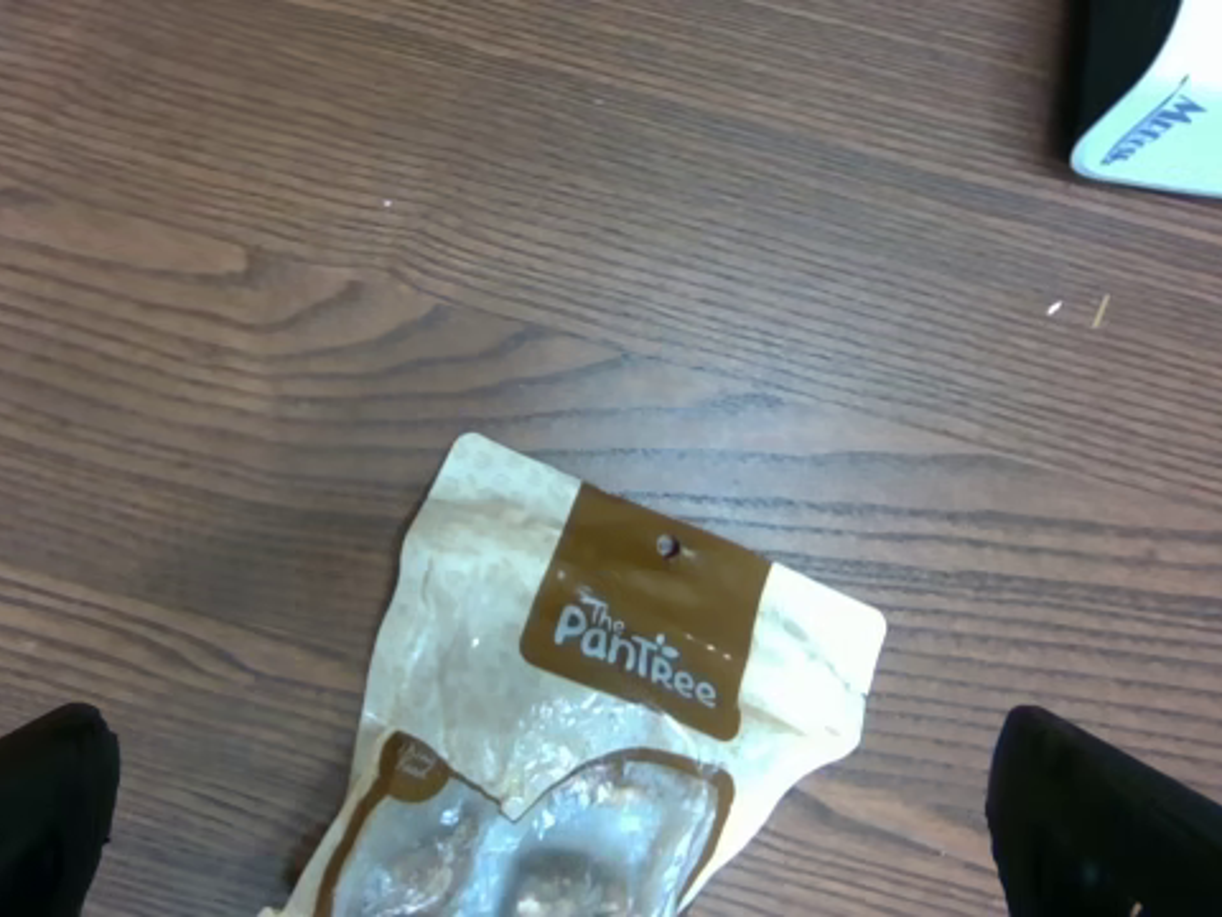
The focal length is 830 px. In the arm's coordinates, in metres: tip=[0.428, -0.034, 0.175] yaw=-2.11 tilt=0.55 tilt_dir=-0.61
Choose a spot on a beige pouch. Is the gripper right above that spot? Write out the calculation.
Beige pouch: pixel (622, 673)
Where the gripper would land: (516, 618)
Offset right in the image ≈ 0.032 m
Offset up in the image ≈ -0.016 m
Image right, in the arm's axes = (cos(yaw), sin(yaw)) = (cos(-2.11), sin(-2.11)) = (-0.513, -0.858)
Image up, in the arm's axes = (-sin(yaw), cos(yaw)) = (0.858, -0.513)
Move = offset right · image right + offset up · image up = 0.032 · (-0.513, -0.858) + (-0.016) · (0.858, -0.513) = (-0.030, -0.019) m
New position = tip + move = (0.428, -0.034) + (-0.030, -0.019) = (0.398, -0.053) m
Length of the move = √((-0.030)² + (-0.019)²) = 0.036 m
Lined up (within 0.02 m)? 0.036 ≥ 0.02, so no
